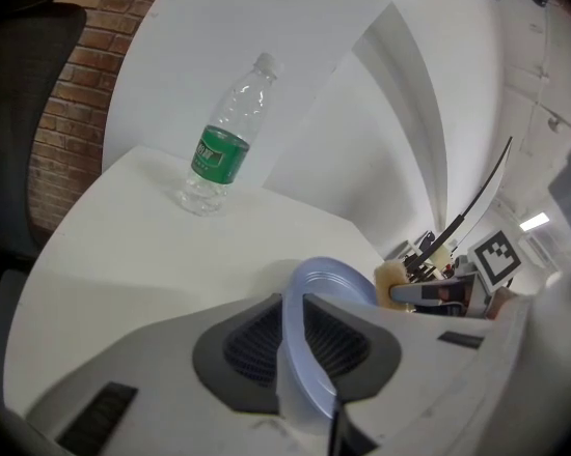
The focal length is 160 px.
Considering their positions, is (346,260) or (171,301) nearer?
(171,301)

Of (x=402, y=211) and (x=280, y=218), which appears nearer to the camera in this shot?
(x=280, y=218)

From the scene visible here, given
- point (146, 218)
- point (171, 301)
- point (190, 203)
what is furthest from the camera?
point (190, 203)

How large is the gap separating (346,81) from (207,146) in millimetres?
623

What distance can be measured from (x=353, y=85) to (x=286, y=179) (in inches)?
19.02

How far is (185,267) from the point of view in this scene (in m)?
0.148

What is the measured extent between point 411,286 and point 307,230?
9.82 inches

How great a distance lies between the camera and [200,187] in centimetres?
18.1

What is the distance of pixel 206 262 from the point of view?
0.553 ft

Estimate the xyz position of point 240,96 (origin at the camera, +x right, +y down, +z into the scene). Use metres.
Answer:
(-0.047, -0.139, 0.131)

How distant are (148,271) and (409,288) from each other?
31.8cm

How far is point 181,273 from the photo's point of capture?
141 millimetres

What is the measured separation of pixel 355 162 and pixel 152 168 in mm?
823

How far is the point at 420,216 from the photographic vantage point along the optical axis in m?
1.732

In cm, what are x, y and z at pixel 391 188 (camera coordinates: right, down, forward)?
(79.1, -28.8, 101.5)

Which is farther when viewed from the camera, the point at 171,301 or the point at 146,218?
the point at 146,218

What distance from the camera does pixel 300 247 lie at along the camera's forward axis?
310mm

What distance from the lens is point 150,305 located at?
0.335 ft

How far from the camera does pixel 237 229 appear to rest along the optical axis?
0.241 meters

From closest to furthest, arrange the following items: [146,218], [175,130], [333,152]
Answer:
[146,218] < [175,130] < [333,152]

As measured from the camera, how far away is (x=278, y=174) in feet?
2.061

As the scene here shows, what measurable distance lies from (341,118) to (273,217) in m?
0.532

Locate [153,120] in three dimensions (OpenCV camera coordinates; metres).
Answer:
(-0.261, -0.210, 0.210)
